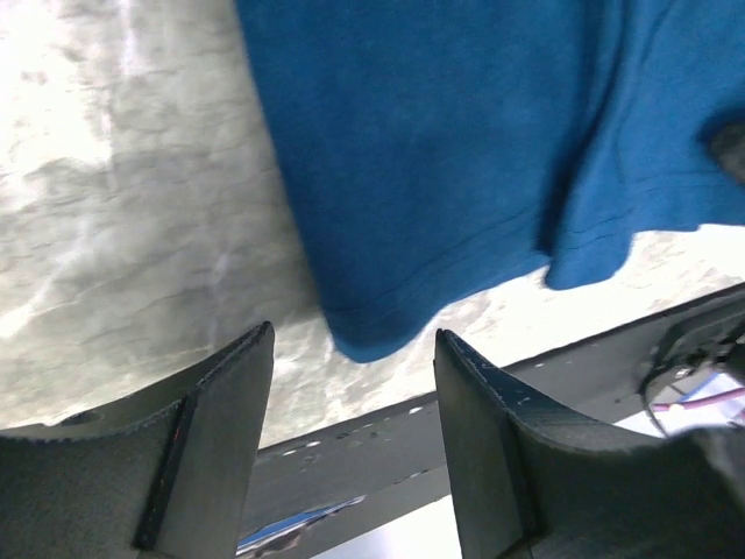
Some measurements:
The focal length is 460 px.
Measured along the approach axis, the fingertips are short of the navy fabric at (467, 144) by 38 mm.
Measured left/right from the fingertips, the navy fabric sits 34 mm right.
